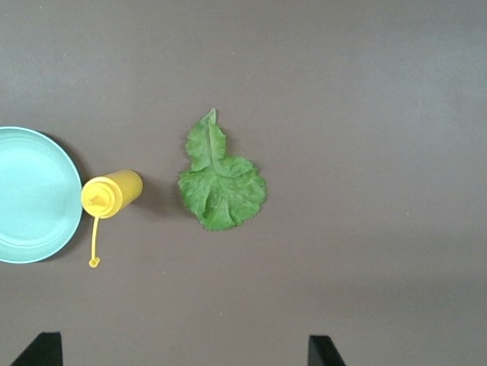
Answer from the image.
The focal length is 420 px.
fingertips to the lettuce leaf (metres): 0.44
